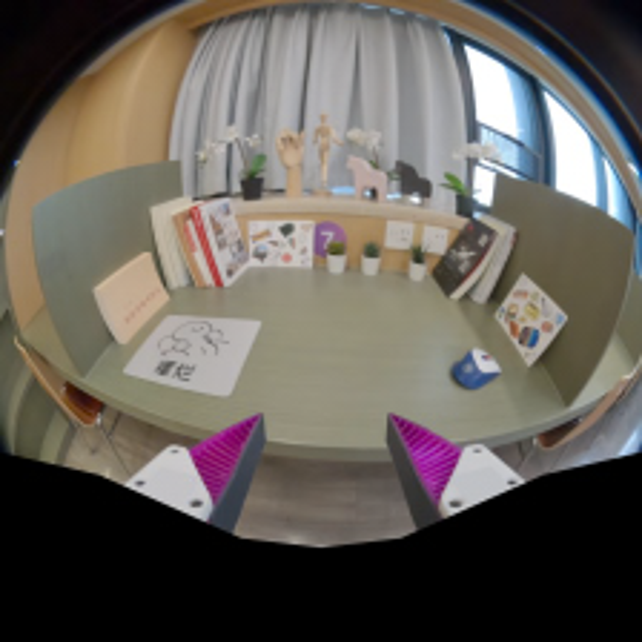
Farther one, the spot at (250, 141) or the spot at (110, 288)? the spot at (250, 141)
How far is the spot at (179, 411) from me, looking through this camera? 32 cm
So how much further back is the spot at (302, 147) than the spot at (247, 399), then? 29 cm
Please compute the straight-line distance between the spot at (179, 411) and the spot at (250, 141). 82 cm
